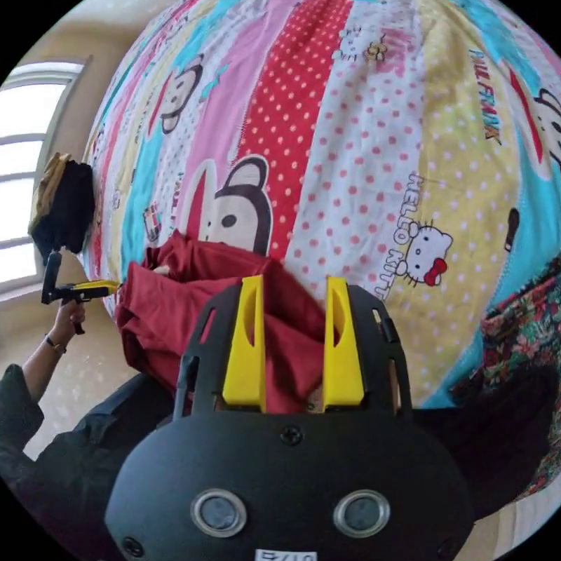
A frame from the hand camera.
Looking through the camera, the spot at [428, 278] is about 15.2cm away.
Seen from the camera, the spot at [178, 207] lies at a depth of 30.0cm.
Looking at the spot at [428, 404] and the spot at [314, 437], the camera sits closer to the spot at [314, 437].
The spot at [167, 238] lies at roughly 32.6cm from the camera.
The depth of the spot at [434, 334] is 15.6cm.
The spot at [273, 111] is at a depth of 19.3cm.
